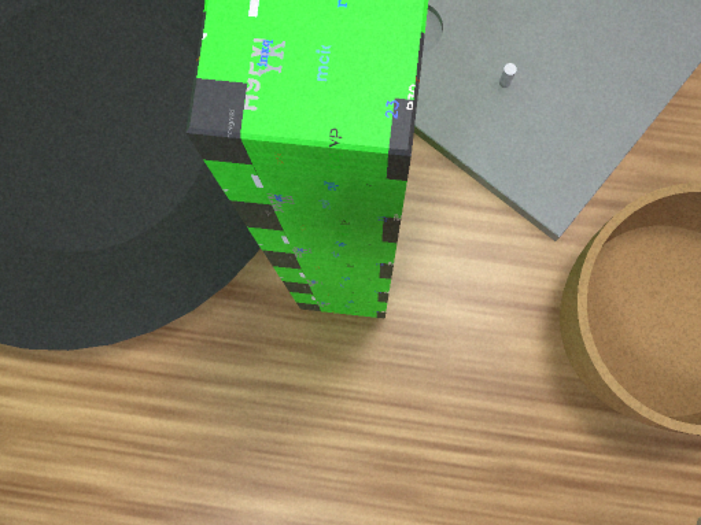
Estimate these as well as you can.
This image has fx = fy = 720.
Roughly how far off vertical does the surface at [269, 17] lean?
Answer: Approximately 90°.
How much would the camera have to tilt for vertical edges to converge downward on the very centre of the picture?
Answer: Approximately 12°.
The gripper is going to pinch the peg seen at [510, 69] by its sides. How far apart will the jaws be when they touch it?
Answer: Approximately 0.6 centimetres.
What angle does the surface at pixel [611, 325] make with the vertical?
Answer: Approximately 90°.
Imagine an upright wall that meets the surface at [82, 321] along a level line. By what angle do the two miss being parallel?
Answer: Approximately 76°.
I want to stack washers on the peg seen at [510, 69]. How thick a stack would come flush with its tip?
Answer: Approximately 1.4 centimetres.
